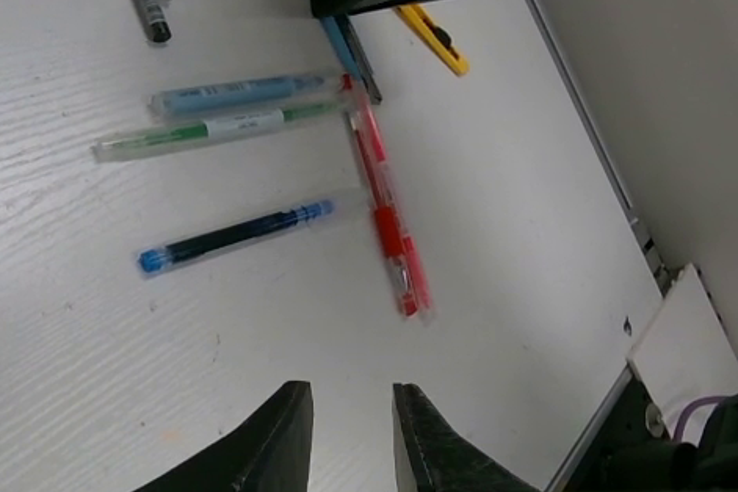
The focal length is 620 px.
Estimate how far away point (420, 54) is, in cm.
42.5
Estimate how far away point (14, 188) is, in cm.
24.4
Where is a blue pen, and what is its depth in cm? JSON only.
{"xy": [162, 259], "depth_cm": 27.3}
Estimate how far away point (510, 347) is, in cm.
42.7
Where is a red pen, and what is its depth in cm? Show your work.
Position in the image: (406, 271)
Edges: (347, 75), (419, 316)
Apparent size = √((419 − 347)² + (316 − 75)²) = 252 px
True size ≈ 15.3 cm
Distance from the camera = focal length × true size / apparent size = 620 × 15.3 / 252 = 37.6 cm
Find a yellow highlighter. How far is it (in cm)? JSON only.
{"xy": [437, 39], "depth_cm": 43.0}
